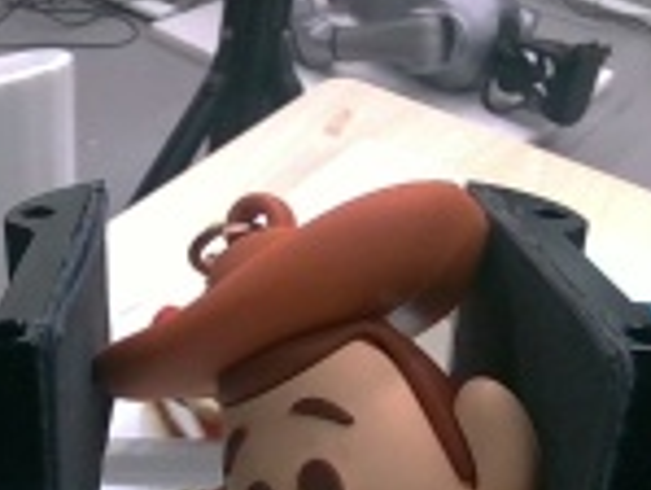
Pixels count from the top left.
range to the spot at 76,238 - 0.3ft
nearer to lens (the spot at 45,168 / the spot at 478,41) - the spot at 45,168
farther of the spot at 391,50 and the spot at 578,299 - the spot at 391,50
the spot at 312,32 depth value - 6.8ft
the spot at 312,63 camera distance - 6.8ft
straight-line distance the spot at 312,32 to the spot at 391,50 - 0.6ft
